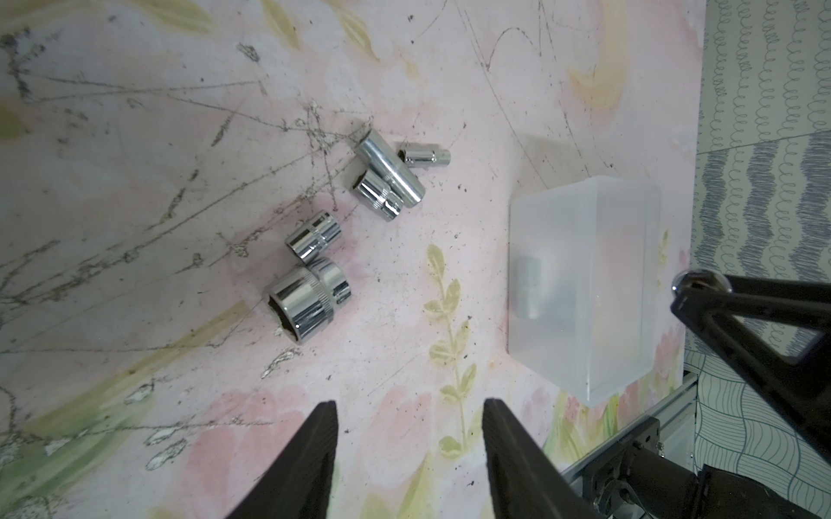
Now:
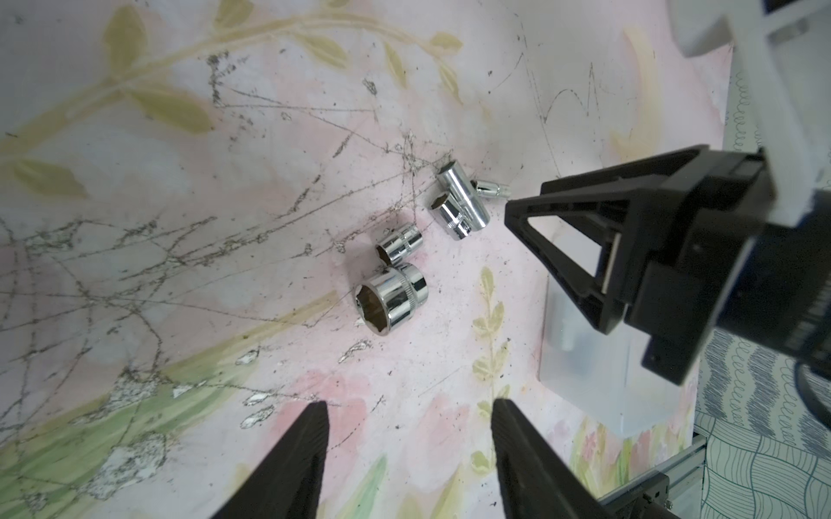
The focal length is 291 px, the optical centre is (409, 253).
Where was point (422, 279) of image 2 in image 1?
[340, 275]
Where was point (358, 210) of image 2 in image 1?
[257, 204]
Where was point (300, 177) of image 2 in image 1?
[170, 176]
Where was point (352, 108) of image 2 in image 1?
[228, 82]
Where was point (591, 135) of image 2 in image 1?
[546, 79]
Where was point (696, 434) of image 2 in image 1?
[687, 372]
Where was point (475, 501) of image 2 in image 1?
[450, 484]
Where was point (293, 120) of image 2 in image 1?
[146, 107]
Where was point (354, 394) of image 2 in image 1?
[287, 408]
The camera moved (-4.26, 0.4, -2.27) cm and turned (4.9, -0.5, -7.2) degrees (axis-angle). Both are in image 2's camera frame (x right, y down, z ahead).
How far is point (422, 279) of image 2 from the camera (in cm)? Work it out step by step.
Same point in image 1: (340, 275)
Lens distortion: small
Without the rotation = (340, 275) rotated by (-4.9, 0.5, 7.2) degrees = (338, 291)
Disparity in x = 338 - 422 = -84 px
Pixels from centre = 338 - 409 = -71 px
Depth = (focal length × move right - pixels from centre × move ahead) / disparity = (291 × (-4.26) - (-71) × (-2.27)) / (-84) = (-1239.66 - 161.17) / (-84) = -1400.83 / (-84) = 16.7 cm
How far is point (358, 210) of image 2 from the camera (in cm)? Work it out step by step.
Same point in image 1: (257, 204)
Lens distortion: small
Without the rotation = (257, 204) rotated by (-4.9, 0.5, 7.2) degrees = (268, 211)
Disparity in x = 268 - 358 = -90 px
Pixels from centre = 268 - 409 = -141 px
Depth = (focal length × move right - pixels from centre × move ahead) / disparity = (291 × (-4.26) - (-141) × (-2.27)) / (-90) = (-1239.66 - 320.07) / (-90) = -1559.73 / (-90) = 17.3 cm
